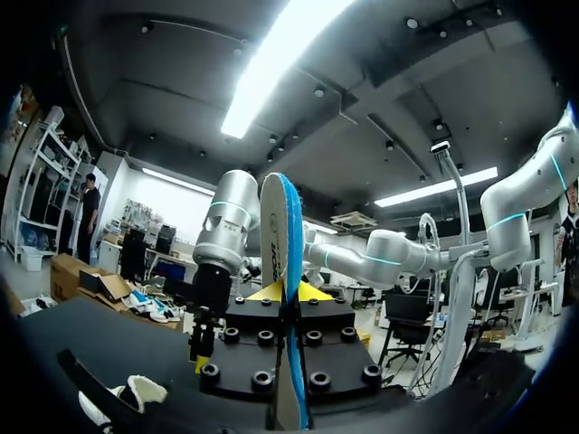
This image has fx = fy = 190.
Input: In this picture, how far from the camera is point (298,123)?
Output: 2.94 m
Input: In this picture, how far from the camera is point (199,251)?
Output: 0.30 m
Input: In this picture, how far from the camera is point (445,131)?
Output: 2.20 m
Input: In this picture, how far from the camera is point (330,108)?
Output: 2.35 m
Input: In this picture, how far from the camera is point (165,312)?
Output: 0.97 m
